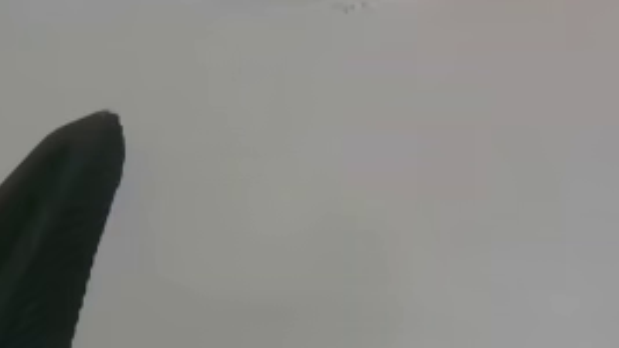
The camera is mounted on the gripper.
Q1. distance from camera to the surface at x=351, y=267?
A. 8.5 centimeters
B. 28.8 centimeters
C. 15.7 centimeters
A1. B

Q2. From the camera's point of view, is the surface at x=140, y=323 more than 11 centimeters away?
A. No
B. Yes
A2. B

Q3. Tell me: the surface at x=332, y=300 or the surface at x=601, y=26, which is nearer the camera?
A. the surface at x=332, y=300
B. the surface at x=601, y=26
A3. A

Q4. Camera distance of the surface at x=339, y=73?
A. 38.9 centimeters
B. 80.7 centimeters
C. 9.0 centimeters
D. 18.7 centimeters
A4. A

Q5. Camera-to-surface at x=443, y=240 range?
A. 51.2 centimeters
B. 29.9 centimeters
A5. B

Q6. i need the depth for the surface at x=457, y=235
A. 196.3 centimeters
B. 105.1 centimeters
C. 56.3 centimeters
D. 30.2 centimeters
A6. D

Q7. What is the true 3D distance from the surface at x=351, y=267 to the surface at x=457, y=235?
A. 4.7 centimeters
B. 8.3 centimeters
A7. A

